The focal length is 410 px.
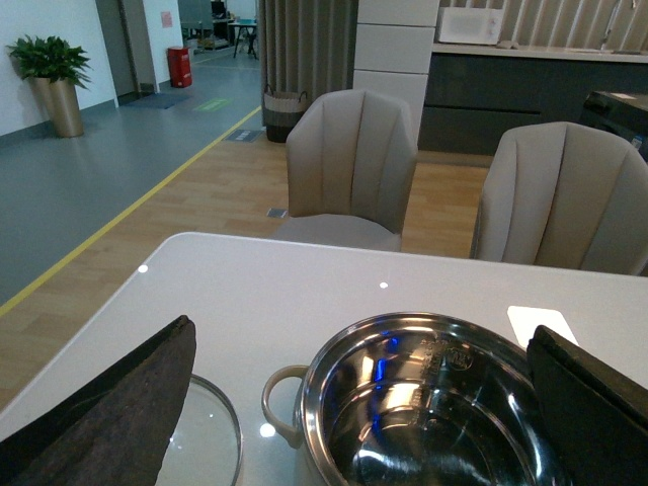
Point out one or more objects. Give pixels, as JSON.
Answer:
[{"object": "glass lid", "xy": [208, 446]}]

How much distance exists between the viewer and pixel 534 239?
114.5cm

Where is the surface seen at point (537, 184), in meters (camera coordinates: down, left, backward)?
(-0.174, -0.576, -1.084)

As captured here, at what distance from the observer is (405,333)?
41.4cm

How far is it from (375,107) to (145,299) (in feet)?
3.185

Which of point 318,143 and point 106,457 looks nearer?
point 106,457

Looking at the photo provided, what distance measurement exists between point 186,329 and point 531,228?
3.945 ft

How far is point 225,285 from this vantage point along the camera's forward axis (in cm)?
71.4

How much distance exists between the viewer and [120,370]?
0.253ft

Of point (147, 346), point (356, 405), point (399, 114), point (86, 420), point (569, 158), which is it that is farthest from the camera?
point (399, 114)

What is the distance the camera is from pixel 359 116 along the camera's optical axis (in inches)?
54.08

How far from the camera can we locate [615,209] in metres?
1.070

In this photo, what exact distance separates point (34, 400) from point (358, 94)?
3.934ft

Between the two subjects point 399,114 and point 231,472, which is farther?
point 399,114

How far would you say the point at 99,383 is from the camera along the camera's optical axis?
2.90 inches

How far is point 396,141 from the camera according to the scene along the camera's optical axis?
132.3 cm

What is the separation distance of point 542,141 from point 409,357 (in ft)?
2.940

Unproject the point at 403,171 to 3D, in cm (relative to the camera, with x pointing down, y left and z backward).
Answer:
(-25.6, -26.4, -133.7)
